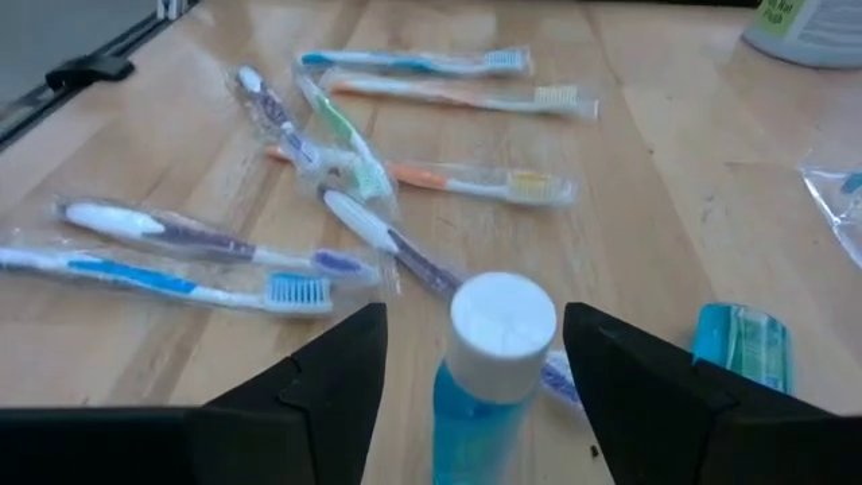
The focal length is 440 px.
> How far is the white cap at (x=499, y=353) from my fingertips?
24 mm
